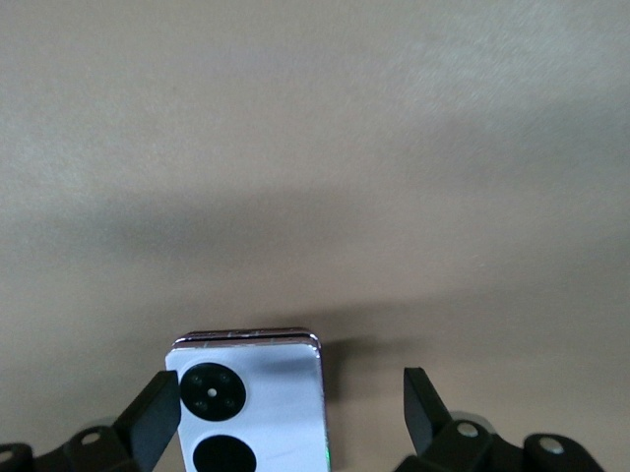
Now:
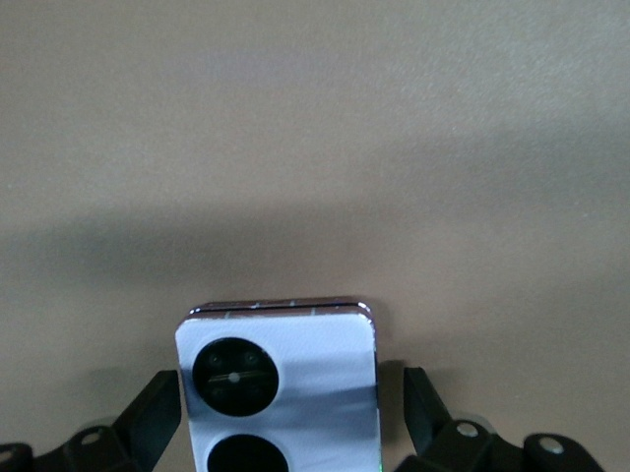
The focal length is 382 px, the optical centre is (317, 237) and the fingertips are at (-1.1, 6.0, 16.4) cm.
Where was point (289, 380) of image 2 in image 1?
[254, 394]
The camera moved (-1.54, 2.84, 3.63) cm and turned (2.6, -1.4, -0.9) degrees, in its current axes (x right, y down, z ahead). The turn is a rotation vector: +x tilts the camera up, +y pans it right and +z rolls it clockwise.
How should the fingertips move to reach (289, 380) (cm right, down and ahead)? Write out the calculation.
Match in image 1: (254, 394)
Lens distortion: small
Without the rotation = (254, 394) rotated by (-2.6, 1.4, 0.9) degrees = (260, 413)
Parallax in y = 413 - 380 = 33 px
Pixels from centre = 413 - 237 = 176 px
Depth = (focal length * move down - pixels from centre * move ahead) / parallax = (382 * 2.84 - 176 * 3.63) / 33 = (1084.88 - 638.88) / 33 = 446 / 33 = 13.5 cm
Right of the camera = (x - centre x) * depth / focal length = (289 - 317) * 13.5 / 382 = -1.0 cm
Down from the camera = (y - centre y) * depth / focal length = (380 - 237) * 13.5 / 382 = 5.1 cm
From the fingertips = (right, down, depth) - fingertips = (-1.0, 5.1, 13.5) - (-1.1, 6.0, 16.4) = (0.1, -0.9, -2.9) cm
Between the fingers? maybe
